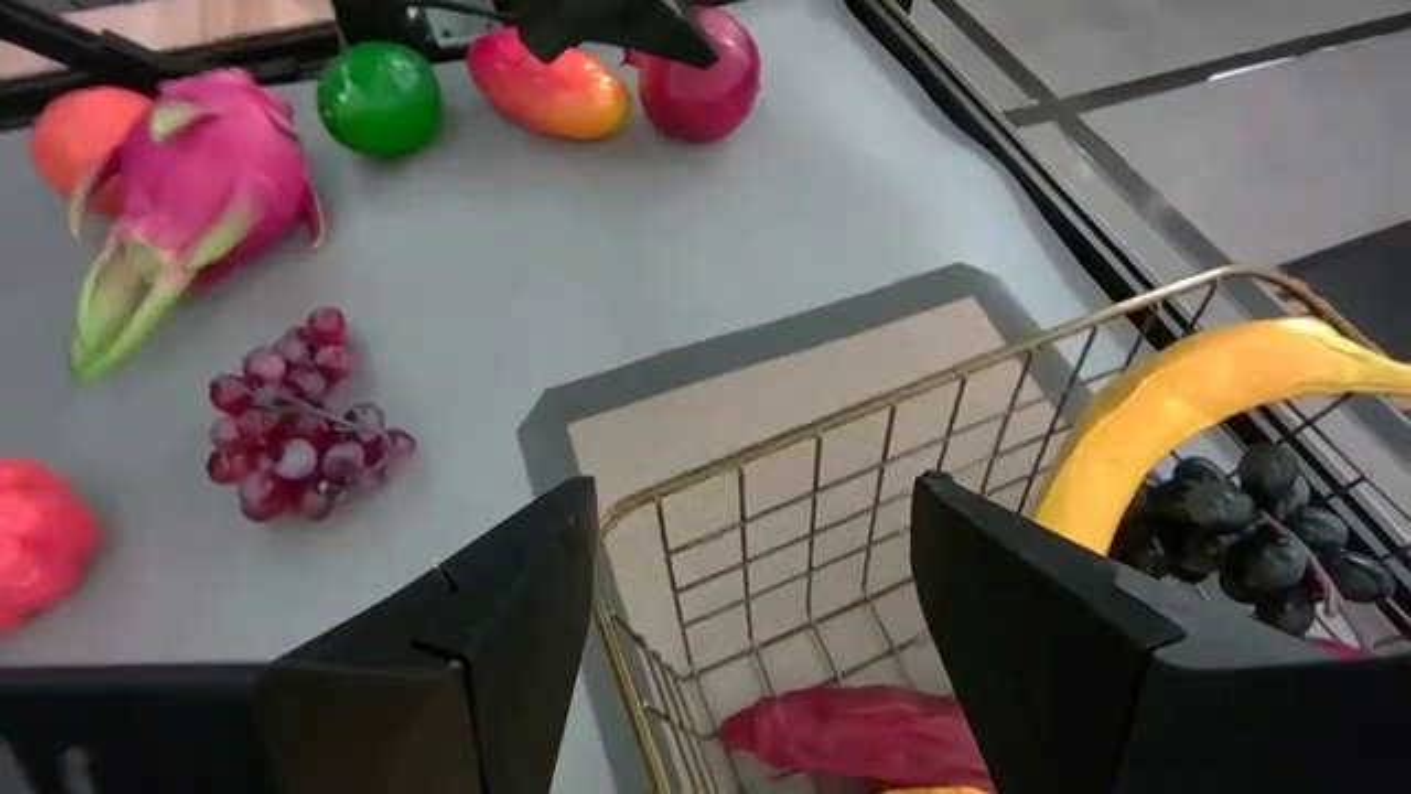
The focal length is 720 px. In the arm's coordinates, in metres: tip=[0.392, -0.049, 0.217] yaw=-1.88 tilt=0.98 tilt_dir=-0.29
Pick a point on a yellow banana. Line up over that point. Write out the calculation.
Yellow banana: at (1193, 420)
Where the gripper would land: (742, 745)
Gap right in the image ≈ 0.164 m
Gap up in the image ≈ 0.092 m
Image right, in the arm's axes = (cos(yaw), sin(yaw)) = (cos(-1.88), sin(-1.88)) = (-0.304, -0.953)
Image up, in the arm's axes = (-sin(yaw), cos(yaw)) = (0.953, -0.304)
Move = gap right * image right + gap up * image up = 0.164 * (-0.304, -0.953) + 0.092 * (0.953, -0.304) = (0.038, -0.184) m
Goal = tip + move = (0.392, -0.049) + (0.038, -0.184) = (0.430, -0.233) m
Length of the move = sqrt(0.038^2 + (-0.184)^2) = 0.188 m
Lined up already (within 0.02 m)? 0.188 >= 0.02, so no
